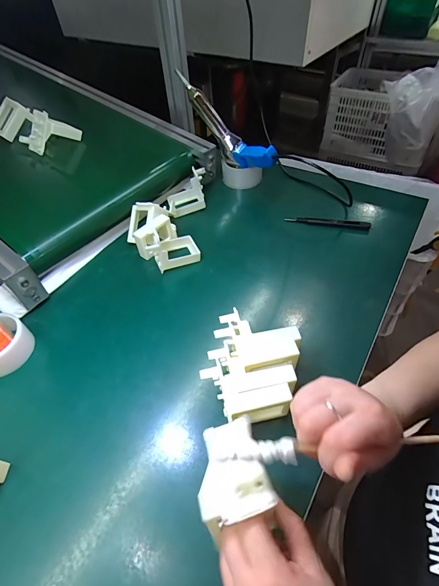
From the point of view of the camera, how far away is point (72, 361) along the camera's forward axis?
477 mm

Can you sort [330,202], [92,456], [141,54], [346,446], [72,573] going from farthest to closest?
[141,54] > [330,202] > [92,456] > [72,573] > [346,446]

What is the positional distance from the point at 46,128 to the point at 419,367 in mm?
741

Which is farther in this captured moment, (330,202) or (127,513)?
(330,202)

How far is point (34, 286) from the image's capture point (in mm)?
495

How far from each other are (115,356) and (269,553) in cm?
32.7

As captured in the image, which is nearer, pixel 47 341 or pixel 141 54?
pixel 47 341

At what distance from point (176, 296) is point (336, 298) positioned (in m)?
0.26

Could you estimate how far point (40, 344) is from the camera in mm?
491

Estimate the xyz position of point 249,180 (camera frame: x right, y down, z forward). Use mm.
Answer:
(67, -253, 710)

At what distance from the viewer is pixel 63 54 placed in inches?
58.93

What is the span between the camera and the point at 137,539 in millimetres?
330

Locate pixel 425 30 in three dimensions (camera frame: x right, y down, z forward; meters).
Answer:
(0.949, -1.206, 1.455)

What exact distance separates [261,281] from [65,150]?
1.641 feet

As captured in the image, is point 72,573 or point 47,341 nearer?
point 72,573

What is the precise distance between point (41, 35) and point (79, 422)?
174.5 cm

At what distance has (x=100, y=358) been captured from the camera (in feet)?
1.56

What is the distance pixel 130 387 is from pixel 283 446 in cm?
25.9

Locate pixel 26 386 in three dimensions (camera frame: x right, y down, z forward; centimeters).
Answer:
(-27.2, 13.2, 44.5)

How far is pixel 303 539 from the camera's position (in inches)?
9.98

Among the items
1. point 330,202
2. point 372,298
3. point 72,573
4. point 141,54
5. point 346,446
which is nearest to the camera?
point 346,446

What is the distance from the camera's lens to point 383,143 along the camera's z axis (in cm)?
146.5

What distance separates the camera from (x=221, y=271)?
0.57 m
